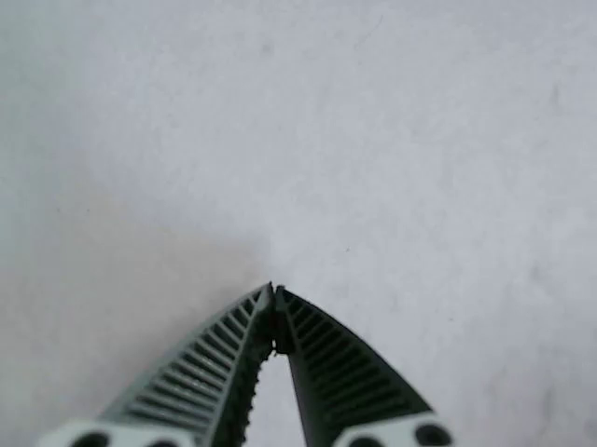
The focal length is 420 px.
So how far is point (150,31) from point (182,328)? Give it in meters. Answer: 0.113
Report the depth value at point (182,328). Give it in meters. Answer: 0.143
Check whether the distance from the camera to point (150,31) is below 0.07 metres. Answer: No
